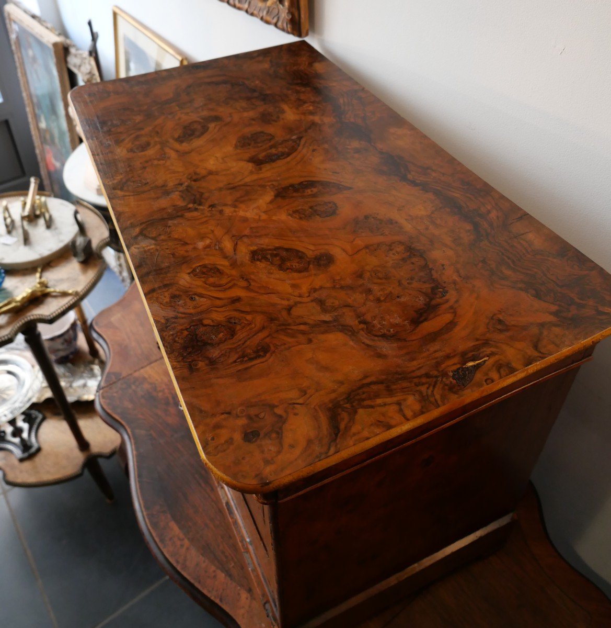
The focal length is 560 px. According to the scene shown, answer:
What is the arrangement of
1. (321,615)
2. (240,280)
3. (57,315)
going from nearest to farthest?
(240,280), (321,615), (57,315)

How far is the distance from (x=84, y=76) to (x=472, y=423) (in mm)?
1907

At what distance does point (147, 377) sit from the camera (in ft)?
3.55

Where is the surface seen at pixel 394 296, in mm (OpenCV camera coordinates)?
(94, -18, 586)

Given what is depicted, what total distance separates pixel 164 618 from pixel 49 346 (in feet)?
2.87

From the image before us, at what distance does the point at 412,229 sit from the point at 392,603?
0.57 m

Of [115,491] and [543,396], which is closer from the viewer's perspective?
[543,396]

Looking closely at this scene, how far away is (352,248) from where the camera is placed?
2.11 ft

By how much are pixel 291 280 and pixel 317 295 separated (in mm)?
37

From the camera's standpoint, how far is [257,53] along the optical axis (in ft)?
3.26

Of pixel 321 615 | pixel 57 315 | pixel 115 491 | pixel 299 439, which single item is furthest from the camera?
pixel 115 491

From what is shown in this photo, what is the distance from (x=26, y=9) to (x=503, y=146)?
7.48ft

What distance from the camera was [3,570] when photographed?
1.54 m

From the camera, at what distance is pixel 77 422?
1547 millimetres

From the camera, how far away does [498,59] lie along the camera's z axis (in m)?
0.72

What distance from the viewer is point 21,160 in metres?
2.70

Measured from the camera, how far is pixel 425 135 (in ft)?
2.69

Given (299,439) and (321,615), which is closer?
(299,439)

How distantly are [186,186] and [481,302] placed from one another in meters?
0.40

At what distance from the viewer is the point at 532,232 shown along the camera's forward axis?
25.7 inches

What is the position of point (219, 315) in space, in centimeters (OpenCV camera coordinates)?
(-9, 0, 57)

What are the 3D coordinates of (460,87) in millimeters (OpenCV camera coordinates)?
(221, -322, 792)

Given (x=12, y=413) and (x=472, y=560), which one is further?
(x=12, y=413)
